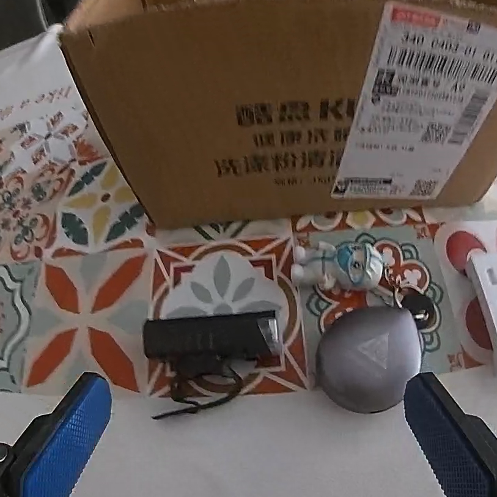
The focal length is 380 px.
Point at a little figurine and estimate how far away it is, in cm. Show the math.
Location: (354, 265)
Endpoints: (292, 265), (384, 267)
Size in the image = √((384 − 292)² + (267 − 265)²) = 92 px
Real size ≈ 5.2 cm
Depth = focal length × real size ÷ size in the image = 380 × 5.2 ÷ 92 = 21.5 cm
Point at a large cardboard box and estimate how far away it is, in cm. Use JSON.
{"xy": [219, 55], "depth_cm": 13.2}
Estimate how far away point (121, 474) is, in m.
0.18
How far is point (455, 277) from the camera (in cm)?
21.6
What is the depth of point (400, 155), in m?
0.19
